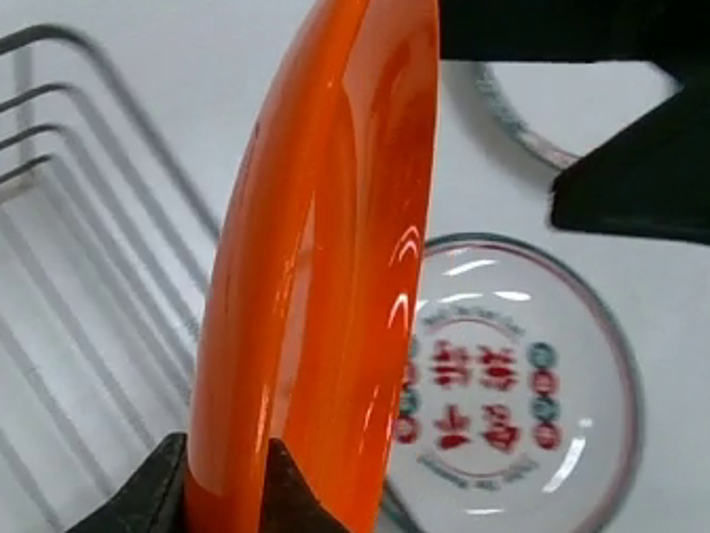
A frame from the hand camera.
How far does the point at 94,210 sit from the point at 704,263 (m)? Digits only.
0.413
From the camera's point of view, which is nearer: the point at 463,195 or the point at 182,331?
point at 182,331
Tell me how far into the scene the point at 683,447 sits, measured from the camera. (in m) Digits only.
0.549
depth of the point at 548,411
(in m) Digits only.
0.517
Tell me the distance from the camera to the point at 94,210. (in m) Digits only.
0.454
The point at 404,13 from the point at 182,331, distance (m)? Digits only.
0.307
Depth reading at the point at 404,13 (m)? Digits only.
0.175
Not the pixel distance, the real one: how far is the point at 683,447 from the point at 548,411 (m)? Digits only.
0.102
